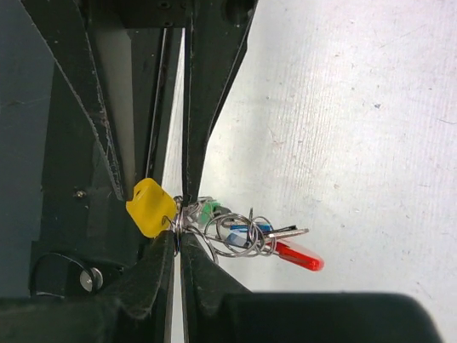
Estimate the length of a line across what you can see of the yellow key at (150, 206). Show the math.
Real size ≈ 2.1 cm
Opposite edges: (135, 222), (165, 192)
Size in pixels = √((165 − 135)² + (222 − 192)²) = 42 px
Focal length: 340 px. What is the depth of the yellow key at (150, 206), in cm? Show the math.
Distance = focal length × real size / size in pixels = 340 × 2.1 / 42 = 17.0 cm
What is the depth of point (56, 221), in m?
0.43
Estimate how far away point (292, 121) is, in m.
0.37
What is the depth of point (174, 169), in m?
0.40
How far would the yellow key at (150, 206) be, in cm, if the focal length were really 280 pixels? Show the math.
Distance = focal length × real size / size in pixels = 280 × 2.1 / 42 = 14.0 cm
